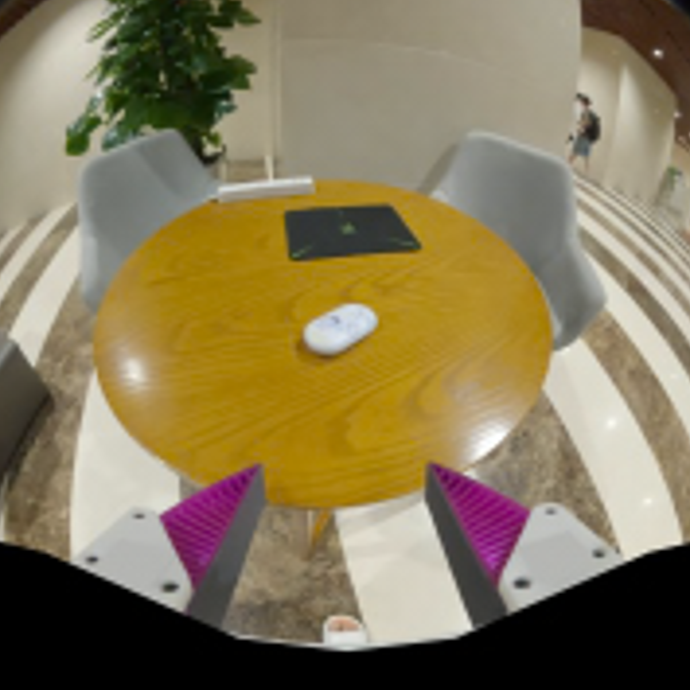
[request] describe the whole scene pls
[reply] A round wooden table holds a white oval mouse-like object, a flat black item and a long white item near the far edge. Two grey chairs sit on the far side, with a leafy plant behind the left one and a person walking in the background on the right. The floor has curved brown and cream stripes, and two gripper fingers with magenta ribbed pads show at the bottom.
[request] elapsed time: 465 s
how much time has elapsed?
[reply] 465 s
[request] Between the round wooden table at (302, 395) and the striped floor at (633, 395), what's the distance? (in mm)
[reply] roughly 2080mm
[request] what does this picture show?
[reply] A gripper's view of a round wooden table with a few items on it, and grey chairs around it on a striped floor.
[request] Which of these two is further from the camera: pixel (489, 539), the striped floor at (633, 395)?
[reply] the striped floor at (633, 395)
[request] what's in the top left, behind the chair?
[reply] A leafy green plant
